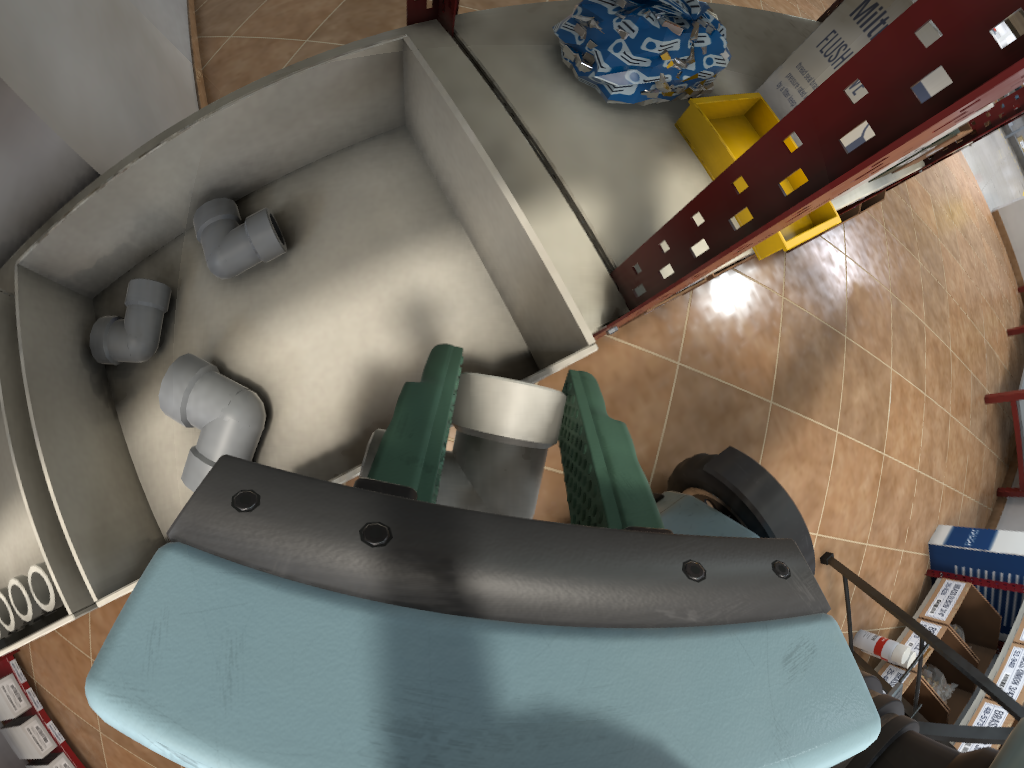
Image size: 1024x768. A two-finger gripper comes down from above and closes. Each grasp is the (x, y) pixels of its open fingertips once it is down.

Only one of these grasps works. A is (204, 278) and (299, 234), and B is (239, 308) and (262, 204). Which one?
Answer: A

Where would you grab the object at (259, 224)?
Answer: [[202, 272], [300, 232]]

